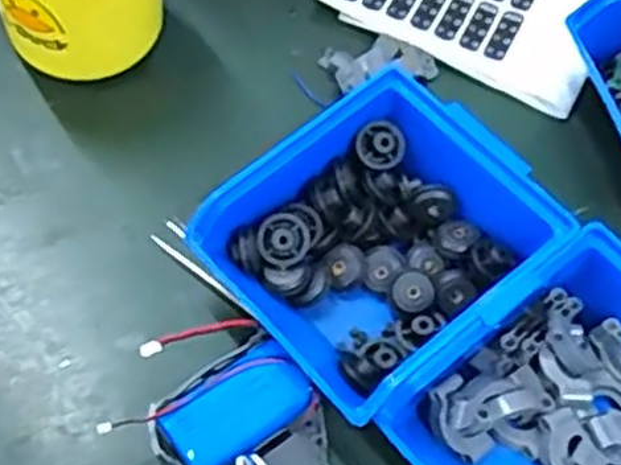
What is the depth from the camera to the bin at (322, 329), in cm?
39.8
